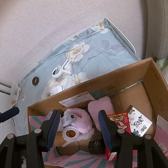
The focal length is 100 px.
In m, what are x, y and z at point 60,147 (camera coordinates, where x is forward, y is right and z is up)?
(0.231, -0.067, -0.185)

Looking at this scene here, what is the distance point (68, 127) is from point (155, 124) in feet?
0.713

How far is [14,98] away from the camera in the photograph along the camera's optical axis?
15.62 inches

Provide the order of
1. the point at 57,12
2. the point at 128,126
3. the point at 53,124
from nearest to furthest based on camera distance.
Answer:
the point at 53,124, the point at 128,126, the point at 57,12

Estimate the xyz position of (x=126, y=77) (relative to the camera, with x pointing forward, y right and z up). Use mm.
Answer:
(185, 89, 14)

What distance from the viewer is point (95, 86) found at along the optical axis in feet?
0.620

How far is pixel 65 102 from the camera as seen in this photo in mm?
218

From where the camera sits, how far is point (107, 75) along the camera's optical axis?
0.169 m

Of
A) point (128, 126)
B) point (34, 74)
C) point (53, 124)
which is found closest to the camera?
point (53, 124)

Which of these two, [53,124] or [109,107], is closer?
[53,124]

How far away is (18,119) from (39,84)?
20.9 cm

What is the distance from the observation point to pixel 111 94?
232mm

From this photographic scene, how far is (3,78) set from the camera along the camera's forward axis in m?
0.459

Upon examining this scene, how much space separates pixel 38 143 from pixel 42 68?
38.7cm

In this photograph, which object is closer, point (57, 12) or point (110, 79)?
point (110, 79)

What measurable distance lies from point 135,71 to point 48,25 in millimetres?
357

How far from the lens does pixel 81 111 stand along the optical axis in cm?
22.0

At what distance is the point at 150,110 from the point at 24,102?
47.0 centimetres

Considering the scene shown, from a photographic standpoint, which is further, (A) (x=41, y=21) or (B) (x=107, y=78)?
(A) (x=41, y=21)

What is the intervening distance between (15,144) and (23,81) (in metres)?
0.438

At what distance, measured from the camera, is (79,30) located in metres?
0.356

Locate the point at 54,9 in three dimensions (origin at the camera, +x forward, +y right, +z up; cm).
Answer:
(26.0, -10.3, 27.1)

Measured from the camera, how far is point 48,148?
59 mm
